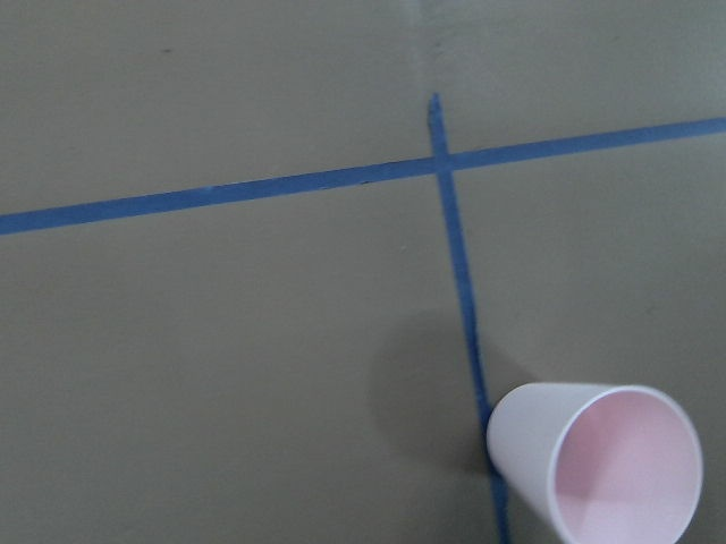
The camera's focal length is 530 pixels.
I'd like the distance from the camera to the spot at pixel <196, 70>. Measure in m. The spot at pixel <196, 70> sits about 0.269 metres away.
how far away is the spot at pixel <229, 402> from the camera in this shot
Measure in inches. About 10.3 inches from the camera.
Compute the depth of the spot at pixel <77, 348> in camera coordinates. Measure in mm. 250 millimetres.
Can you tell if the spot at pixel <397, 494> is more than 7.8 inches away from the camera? yes
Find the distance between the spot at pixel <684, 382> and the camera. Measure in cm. Roughly 31.5 centimetres from the viewpoint.
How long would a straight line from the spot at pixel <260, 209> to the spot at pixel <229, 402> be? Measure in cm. Roughly 9.9 centimetres.
